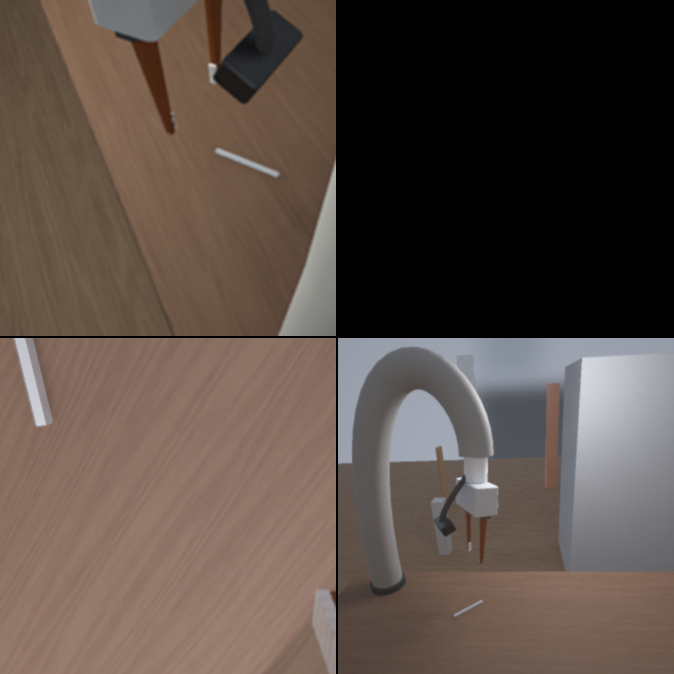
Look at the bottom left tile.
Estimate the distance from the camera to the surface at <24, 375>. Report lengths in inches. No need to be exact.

7

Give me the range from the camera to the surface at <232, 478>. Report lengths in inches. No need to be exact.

8

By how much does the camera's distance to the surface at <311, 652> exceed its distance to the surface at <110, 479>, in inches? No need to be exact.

33

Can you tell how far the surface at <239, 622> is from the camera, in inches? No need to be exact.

9

